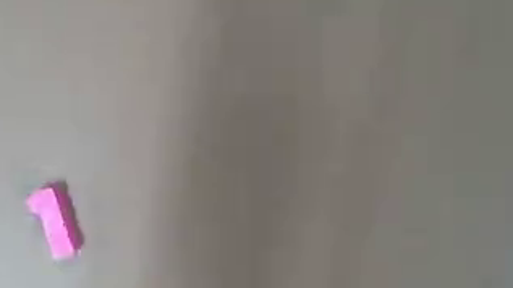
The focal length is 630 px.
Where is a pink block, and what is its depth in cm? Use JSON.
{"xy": [52, 204], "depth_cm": 33.1}
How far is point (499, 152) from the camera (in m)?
0.34
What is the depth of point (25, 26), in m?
0.33
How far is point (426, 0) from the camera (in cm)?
33.2
